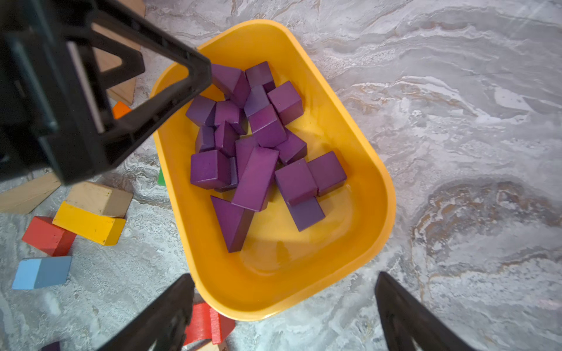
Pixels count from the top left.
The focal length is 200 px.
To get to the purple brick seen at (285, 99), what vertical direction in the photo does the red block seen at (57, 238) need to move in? Up
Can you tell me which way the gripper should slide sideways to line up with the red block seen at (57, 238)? Left
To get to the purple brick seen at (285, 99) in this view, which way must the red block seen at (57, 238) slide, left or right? Right
